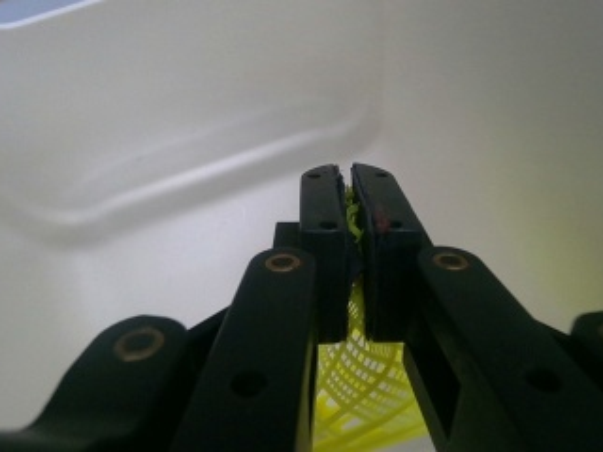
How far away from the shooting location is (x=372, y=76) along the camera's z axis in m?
0.187

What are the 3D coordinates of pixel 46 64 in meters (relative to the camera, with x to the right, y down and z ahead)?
(-0.089, -0.056, 0.146)

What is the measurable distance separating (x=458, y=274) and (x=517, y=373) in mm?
24

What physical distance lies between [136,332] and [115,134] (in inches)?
6.03

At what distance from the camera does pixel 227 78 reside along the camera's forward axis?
0.593ft

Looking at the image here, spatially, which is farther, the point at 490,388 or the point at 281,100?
the point at 281,100

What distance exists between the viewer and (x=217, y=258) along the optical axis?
0.202 meters

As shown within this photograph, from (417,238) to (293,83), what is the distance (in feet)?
0.431

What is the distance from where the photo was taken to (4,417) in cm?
17.1

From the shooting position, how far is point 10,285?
178 millimetres

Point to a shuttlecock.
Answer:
(366, 371)

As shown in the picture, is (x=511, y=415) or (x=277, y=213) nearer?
(x=511, y=415)

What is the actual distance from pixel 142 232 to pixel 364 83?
130mm

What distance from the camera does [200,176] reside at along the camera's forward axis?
0.209 metres

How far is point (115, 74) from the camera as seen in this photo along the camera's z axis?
0.161m

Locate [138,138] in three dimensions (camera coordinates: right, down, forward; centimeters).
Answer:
(-7.8, -4.2, 20.0)

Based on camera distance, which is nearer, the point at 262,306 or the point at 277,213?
the point at 262,306

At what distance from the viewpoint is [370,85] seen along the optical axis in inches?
7.59
